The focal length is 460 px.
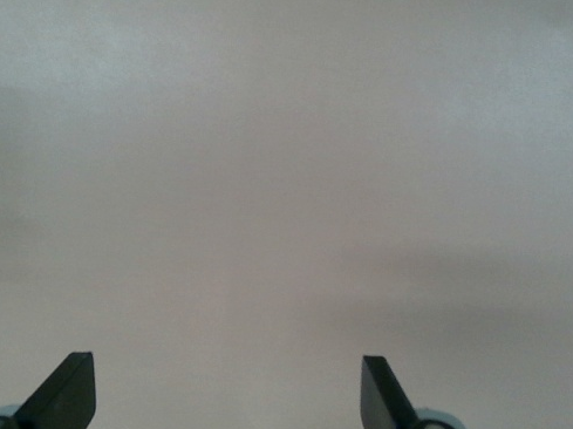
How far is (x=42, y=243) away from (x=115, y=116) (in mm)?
193

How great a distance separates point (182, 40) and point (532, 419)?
2.221 feet

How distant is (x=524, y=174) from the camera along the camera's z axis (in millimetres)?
575

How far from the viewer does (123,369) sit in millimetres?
609

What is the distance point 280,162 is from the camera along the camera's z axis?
0.56 metres

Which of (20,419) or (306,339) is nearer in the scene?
(20,419)

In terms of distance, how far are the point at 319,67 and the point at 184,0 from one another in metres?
0.18

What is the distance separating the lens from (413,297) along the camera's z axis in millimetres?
600

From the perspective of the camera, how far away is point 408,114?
0.56m

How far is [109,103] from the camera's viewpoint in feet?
1.79

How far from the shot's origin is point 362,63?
1.790 ft

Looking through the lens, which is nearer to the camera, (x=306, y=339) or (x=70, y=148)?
(x=70, y=148)

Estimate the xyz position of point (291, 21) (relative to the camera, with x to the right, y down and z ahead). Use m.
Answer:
(0.005, -0.230, 0.534)

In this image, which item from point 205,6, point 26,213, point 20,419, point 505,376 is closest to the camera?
point 20,419

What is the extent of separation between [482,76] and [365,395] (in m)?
0.51

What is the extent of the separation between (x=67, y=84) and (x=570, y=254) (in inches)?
26.34

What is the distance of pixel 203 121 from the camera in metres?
0.55

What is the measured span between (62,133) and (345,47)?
0.36 meters

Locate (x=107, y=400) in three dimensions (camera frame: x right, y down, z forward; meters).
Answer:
(-0.247, 0.256, 0.616)

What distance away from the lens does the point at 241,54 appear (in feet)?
1.77

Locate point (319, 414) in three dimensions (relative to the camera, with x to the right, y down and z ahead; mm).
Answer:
(44, 272, 627)

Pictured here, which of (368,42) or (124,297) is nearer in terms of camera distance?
(368,42)

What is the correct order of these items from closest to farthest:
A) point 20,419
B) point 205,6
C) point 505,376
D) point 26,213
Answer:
point 20,419 → point 205,6 → point 26,213 → point 505,376
